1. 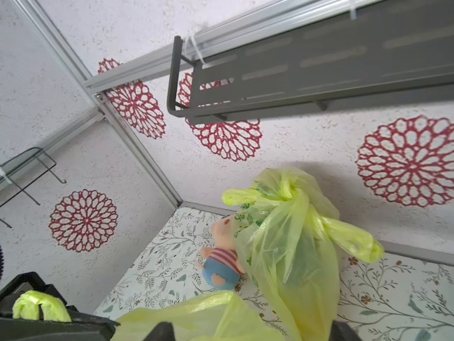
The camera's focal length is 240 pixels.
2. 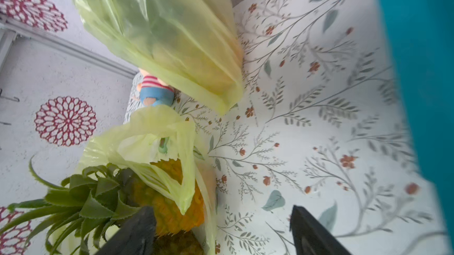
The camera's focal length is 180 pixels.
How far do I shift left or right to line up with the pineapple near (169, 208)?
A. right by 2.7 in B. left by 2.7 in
B. left by 2.7 in
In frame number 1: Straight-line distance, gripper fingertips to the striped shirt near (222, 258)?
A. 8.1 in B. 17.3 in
B. 17.3 in
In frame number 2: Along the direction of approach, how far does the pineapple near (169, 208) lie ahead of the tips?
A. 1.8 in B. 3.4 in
B. 3.4 in
